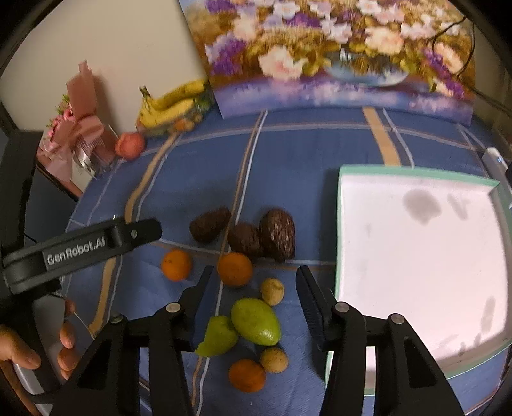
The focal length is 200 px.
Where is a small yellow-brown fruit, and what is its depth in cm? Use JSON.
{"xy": [272, 291], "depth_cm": 17.5}
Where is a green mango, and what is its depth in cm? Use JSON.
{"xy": [256, 321], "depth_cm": 15.1}
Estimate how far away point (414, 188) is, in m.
0.185
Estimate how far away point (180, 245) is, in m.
0.253
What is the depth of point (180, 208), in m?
0.286
